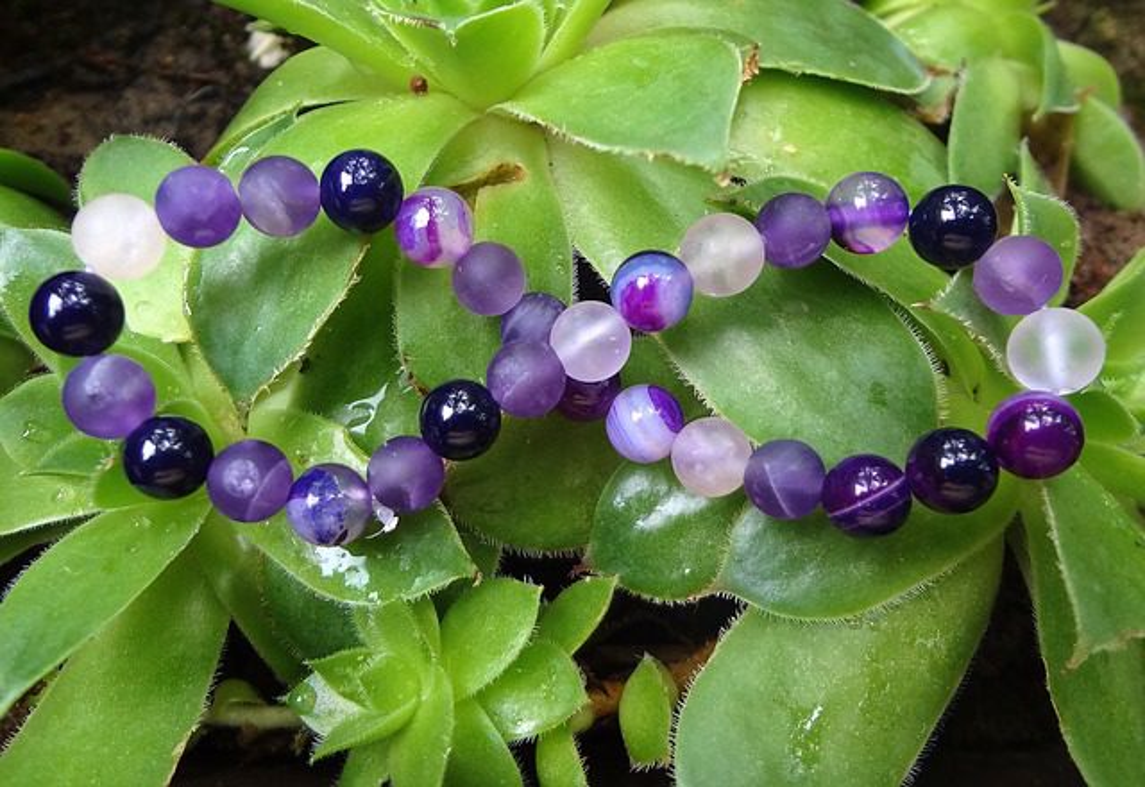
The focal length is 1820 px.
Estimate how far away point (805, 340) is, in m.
0.162
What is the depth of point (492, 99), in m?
0.174
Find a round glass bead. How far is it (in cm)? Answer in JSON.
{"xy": [76, 313], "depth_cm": 15.3}
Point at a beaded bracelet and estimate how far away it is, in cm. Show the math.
Pixel: (566, 347)
Edges: (38, 330), (1102, 356)
Size in pixels = sqrt((1102 - 38)^2 + (356 - 330)^2) = 1064 px
Real size ≈ 9.2 cm
Depth = focal length * real size / size in pixels = 1820 * 9.2 / 1064 = 15.7 cm
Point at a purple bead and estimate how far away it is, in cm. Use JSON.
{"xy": [108, 396], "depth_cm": 15.4}
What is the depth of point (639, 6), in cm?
18.7
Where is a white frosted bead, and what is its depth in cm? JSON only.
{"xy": [118, 236], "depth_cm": 16.2}
